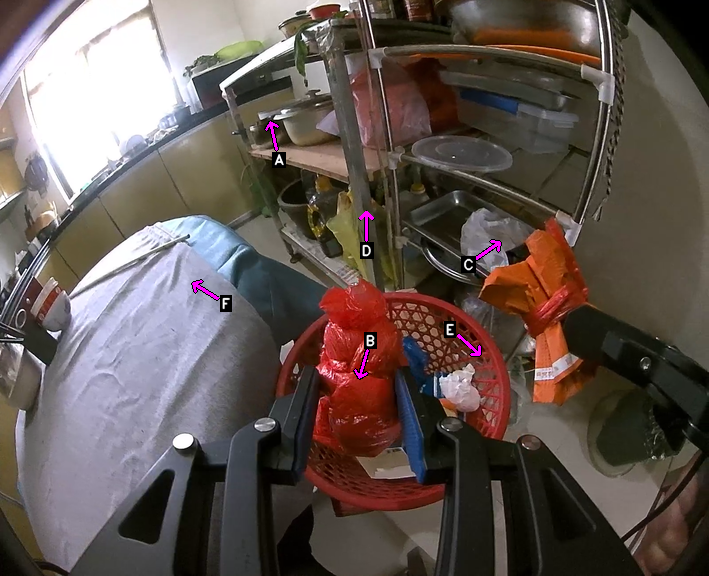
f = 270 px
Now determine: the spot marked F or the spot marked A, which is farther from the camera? the spot marked A
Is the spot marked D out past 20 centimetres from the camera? yes
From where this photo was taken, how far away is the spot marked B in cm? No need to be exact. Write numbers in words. eleven centimetres
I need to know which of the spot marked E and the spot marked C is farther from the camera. the spot marked C
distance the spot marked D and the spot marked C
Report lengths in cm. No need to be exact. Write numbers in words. twenty-six centimetres
